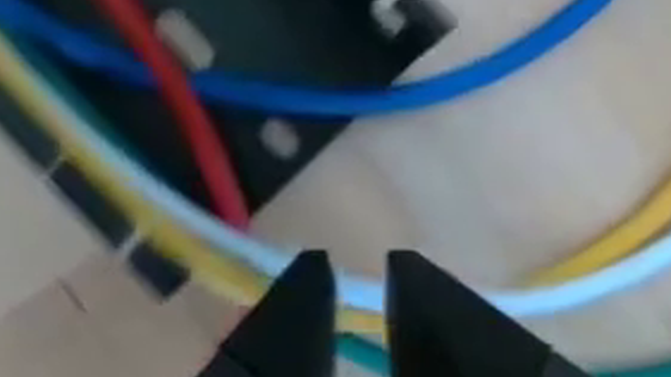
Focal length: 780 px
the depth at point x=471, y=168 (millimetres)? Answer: 139 mm
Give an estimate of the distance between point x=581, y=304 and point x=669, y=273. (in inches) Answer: 0.6 in
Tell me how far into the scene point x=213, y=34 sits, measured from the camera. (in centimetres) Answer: 13.9 cm
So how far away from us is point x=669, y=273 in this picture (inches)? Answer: 5.5 in
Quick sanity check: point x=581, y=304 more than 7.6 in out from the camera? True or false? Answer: False
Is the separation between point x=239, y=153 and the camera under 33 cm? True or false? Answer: True
